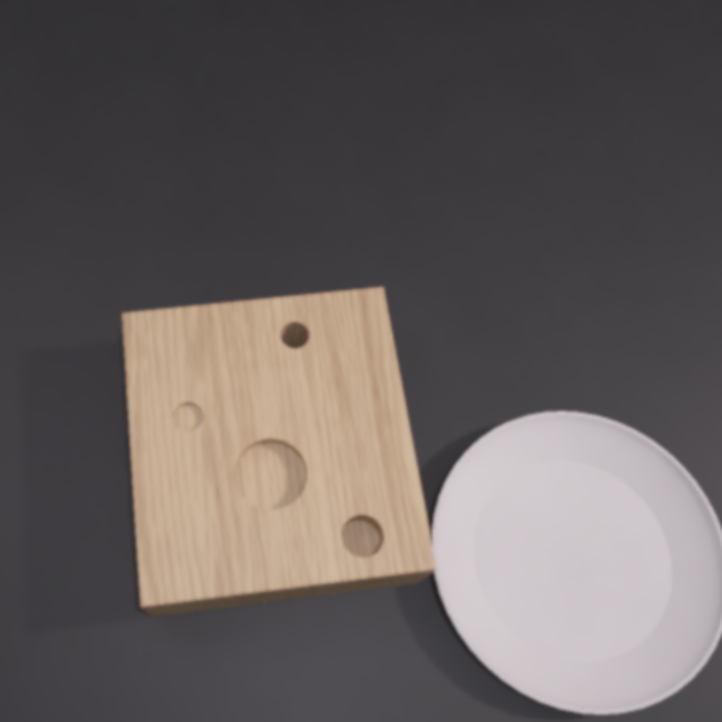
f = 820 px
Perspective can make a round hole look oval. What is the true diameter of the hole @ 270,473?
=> Around 3cm
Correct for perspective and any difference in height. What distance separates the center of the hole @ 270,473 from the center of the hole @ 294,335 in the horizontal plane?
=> Around 7cm
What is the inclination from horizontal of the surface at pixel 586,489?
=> Around 0 deg
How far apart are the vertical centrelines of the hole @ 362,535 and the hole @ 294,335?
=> Around 10cm
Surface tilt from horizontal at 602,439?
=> Around 28 deg
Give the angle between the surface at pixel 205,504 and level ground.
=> Around 0 deg
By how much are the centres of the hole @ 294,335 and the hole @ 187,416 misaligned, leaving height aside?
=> Around 7cm
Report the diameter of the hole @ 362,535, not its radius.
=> Around 2cm
